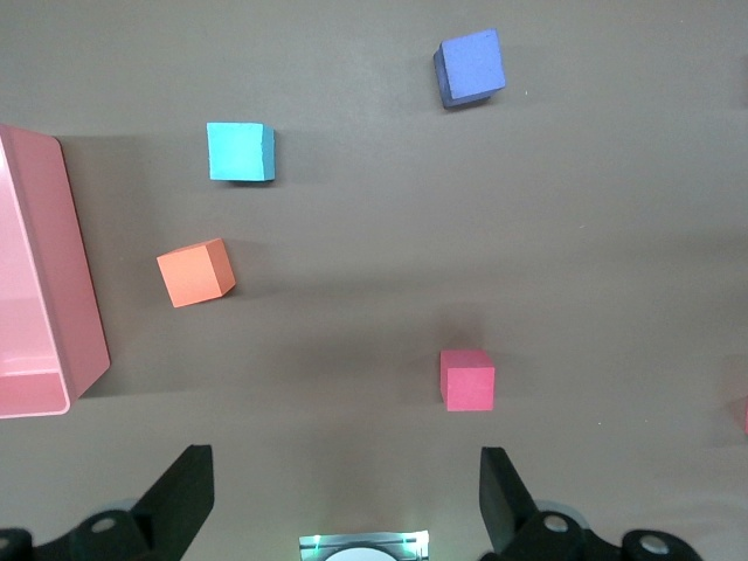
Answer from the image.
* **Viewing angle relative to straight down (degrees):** 14°
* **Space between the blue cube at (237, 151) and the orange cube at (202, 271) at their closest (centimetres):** 7.3 cm
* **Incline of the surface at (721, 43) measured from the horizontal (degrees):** 0°
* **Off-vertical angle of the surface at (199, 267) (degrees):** 87°
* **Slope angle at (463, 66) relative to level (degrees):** 2°
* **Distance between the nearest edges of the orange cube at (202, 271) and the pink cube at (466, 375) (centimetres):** 27.4 cm
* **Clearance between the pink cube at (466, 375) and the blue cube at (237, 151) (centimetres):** 30.0 cm
